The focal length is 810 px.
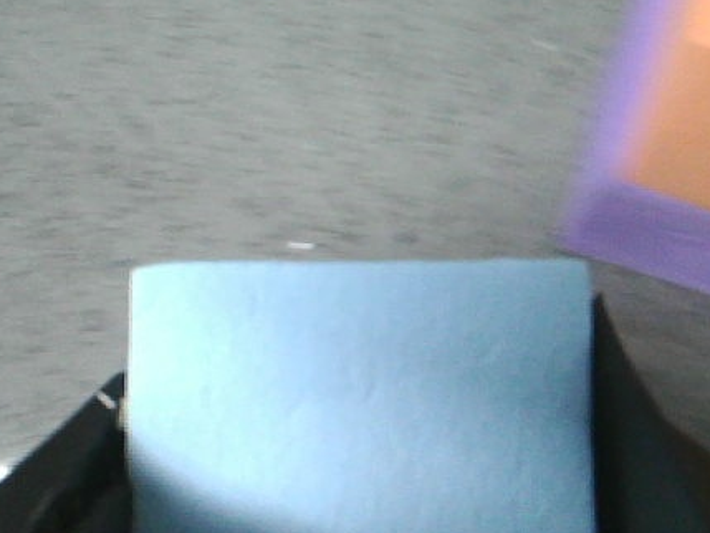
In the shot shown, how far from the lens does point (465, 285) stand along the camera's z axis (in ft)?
0.335

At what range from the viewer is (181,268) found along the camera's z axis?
103mm

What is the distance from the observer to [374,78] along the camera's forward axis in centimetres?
25.0

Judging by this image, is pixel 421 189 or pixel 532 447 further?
pixel 421 189

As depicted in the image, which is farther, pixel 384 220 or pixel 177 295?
pixel 384 220

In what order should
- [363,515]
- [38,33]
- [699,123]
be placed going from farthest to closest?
[38,33], [699,123], [363,515]

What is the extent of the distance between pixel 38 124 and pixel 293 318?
0.186 meters

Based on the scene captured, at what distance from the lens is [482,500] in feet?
0.318

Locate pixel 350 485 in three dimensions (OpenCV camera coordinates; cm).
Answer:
(-0.1, 2.5, 9.6)

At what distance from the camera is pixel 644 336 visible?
0.746 feet

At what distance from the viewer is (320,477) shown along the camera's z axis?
0.097 meters

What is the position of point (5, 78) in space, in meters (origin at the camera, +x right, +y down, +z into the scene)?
(-0.113, -0.061, 0.258)

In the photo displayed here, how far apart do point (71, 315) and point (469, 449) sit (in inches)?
6.75

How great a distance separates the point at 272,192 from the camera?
0.800ft

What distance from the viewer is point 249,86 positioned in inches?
9.92

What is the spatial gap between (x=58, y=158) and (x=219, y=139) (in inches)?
1.99

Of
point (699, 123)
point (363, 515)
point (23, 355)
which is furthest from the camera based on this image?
point (23, 355)

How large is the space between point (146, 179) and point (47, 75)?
50 mm

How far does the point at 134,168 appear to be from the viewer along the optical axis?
0.815 feet

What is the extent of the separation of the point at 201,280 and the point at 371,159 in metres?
0.148

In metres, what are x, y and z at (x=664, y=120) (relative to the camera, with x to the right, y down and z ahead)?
(0.054, -0.026, 0.142)
